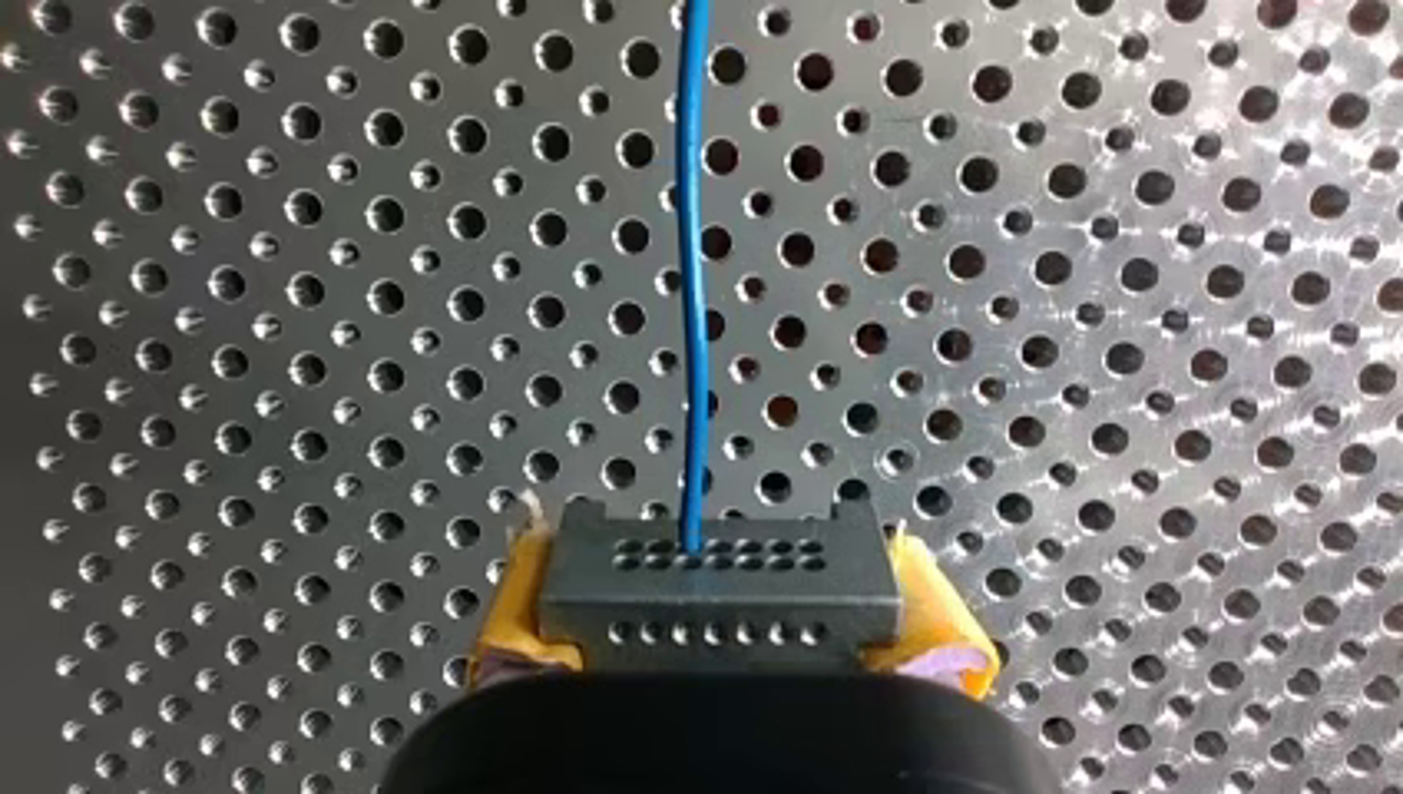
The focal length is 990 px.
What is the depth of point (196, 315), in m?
0.255
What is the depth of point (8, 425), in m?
0.262
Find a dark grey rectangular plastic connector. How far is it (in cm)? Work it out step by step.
Pixel: (782, 600)
Endpoints: (544, 587), (895, 587)
Size in pixels = 895 - 544 = 351 px
Real size ≈ 3.9 cm
Distance from the camera = focal length × real size / size in pixels = 990 × 3.9 / 351 = 11.0 cm
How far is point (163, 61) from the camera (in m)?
0.237
